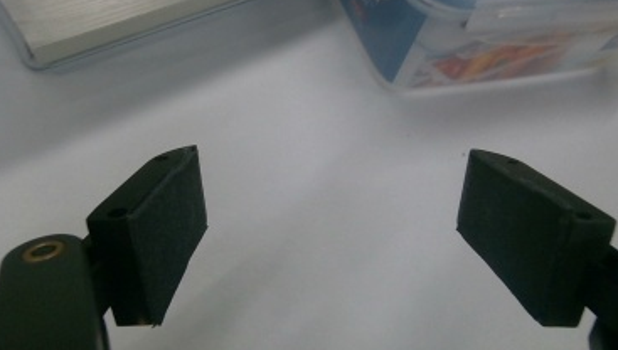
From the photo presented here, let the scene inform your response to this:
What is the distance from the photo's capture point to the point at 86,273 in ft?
0.21

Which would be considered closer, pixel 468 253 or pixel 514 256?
pixel 514 256

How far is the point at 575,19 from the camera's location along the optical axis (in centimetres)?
18.0

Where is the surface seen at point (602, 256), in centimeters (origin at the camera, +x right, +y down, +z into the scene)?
(5.9, 1.6, 7.3)

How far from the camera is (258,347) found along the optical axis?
133 mm

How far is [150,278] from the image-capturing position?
0.07 m

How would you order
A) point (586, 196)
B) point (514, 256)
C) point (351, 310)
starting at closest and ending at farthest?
1. point (514, 256)
2. point (351, 310)
3. point (586, 196)

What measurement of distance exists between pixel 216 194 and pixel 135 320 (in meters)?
0.09

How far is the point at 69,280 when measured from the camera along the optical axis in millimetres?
61

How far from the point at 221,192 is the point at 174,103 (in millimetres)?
56

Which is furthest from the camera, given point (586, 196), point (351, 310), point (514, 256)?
point (586, 196)

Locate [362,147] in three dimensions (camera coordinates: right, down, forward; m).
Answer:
(0.028, -0.014, 0.189)

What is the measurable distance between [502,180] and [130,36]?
0.19 m

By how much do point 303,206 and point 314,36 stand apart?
11.7cm

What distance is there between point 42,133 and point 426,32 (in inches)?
7.02

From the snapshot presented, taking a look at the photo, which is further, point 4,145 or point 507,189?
point 4,145

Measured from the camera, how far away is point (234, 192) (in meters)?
0.16

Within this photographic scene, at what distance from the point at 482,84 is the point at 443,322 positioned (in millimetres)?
155

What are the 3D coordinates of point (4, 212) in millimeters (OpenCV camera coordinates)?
(-118, 15, 140)

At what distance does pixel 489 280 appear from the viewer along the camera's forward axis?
164mm

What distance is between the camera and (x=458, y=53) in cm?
18.9

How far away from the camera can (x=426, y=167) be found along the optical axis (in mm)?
191
